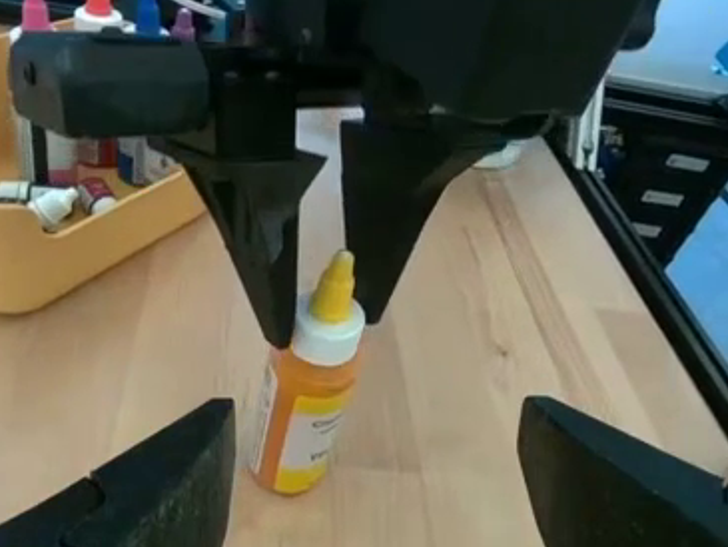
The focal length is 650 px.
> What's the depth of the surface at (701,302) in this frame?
1938mm
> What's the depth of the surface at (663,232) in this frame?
761mm
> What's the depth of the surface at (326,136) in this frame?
536mm
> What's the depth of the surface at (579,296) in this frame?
443mm
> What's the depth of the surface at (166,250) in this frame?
373mm
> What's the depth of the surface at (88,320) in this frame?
316mm
